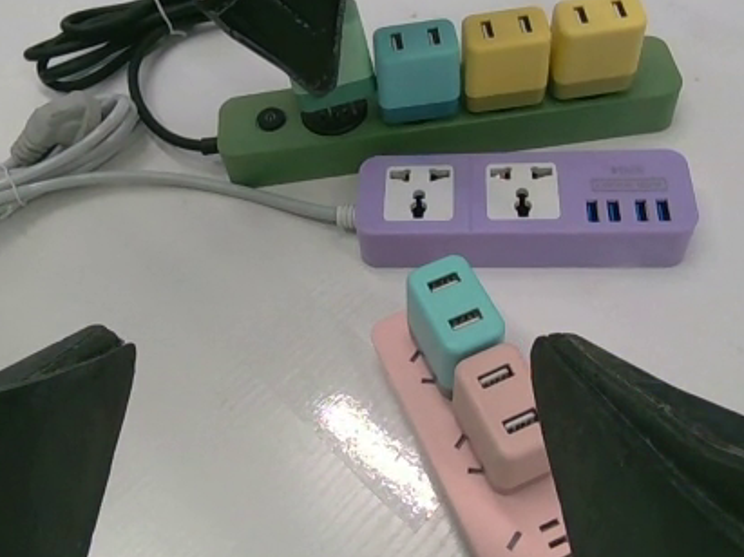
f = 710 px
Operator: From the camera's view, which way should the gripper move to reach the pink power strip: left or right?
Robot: Right
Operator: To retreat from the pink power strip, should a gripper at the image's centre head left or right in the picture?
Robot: Left
